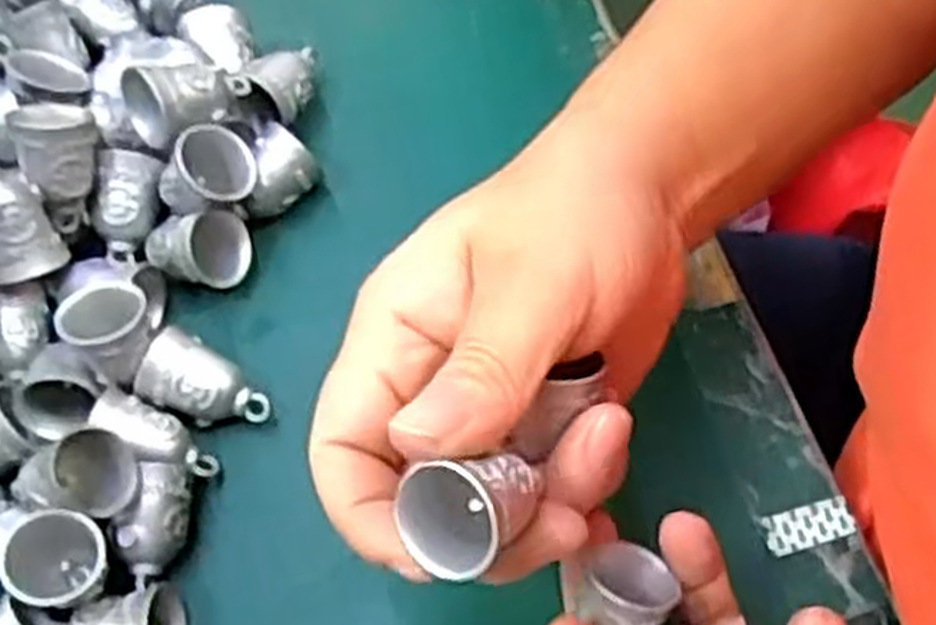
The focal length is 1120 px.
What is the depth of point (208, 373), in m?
0.33
